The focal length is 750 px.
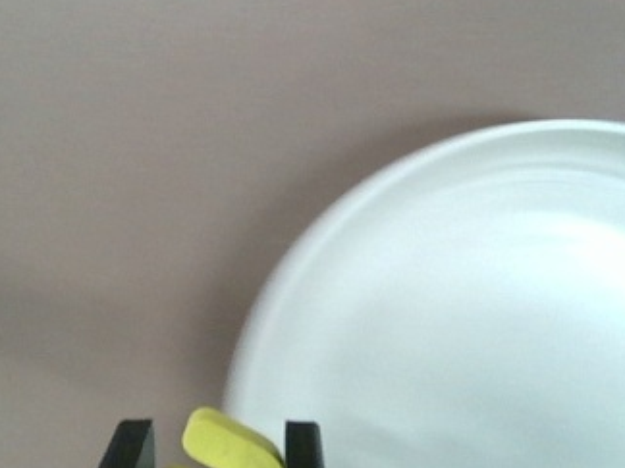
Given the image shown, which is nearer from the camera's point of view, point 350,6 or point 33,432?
point 350,6

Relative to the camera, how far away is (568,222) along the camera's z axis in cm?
24.0

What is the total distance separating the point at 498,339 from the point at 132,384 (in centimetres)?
12.3

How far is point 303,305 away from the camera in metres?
0.234

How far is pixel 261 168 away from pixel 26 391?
4.42 inches

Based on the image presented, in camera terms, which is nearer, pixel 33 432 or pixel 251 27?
pixel 251 27

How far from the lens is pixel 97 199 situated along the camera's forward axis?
0.800 feet

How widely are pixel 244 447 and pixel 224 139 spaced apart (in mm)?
115

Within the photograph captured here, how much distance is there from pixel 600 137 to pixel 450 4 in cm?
6.2

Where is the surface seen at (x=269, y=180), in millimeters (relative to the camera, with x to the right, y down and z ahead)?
(-14, -18, 244)

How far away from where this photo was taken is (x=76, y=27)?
0.771 ft

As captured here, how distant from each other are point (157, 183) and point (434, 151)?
0.090 meters

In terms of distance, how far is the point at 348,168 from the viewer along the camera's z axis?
244 millimetres

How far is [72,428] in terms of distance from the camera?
25.6 cm

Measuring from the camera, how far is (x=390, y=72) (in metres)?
0.239

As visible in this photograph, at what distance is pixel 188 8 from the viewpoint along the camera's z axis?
0.770 ft

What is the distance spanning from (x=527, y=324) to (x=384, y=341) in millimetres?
46

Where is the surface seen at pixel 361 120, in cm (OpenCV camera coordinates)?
(1.6, -3.7, 24.2)

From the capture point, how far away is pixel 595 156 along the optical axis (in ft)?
0.755

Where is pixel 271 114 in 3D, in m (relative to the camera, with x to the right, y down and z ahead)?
(-0.014, -0.039, 0.241)
